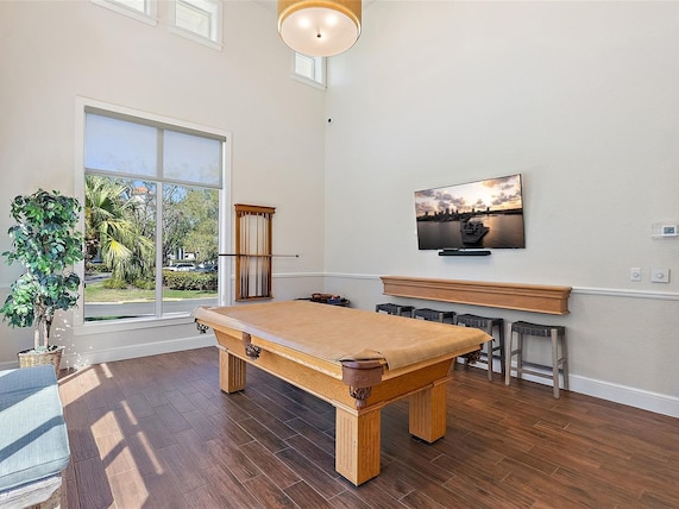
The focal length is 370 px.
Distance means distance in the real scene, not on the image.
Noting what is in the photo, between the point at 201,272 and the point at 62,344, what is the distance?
5.98 feet

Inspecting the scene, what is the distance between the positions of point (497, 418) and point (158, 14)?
6016 mm

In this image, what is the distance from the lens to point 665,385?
309cm

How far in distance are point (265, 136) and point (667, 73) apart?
4787 millimetres

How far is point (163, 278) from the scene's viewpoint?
5.01m

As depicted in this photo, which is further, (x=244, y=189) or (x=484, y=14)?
(x=244, y=189)

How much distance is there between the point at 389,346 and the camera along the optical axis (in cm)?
211

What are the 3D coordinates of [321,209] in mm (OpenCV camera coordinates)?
(-322, -794, 6558)

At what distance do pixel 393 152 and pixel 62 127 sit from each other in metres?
4.14

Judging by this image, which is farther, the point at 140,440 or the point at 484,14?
the point at 484,14

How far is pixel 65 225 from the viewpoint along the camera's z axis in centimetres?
370

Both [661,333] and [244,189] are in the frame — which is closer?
[661,333]

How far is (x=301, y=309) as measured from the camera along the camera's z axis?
11.3ft

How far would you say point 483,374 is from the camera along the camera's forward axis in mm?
4155

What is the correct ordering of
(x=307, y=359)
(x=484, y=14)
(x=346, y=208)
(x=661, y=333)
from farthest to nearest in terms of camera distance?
(x=346, y=208) > (x=484, y=14) > (x=661, y=333) > (x=307, y=359)

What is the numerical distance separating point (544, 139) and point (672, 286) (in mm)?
1753

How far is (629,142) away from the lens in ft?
10.8

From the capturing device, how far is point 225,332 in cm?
306

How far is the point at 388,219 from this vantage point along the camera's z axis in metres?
5.49

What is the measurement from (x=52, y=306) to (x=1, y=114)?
2.08 metres

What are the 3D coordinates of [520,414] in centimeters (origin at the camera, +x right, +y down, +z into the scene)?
(149, 132, 306)

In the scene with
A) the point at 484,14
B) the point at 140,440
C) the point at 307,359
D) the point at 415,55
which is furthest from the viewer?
the point at 415,55

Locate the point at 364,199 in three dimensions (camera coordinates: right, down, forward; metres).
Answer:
(0.39, -0.88, 5.86)
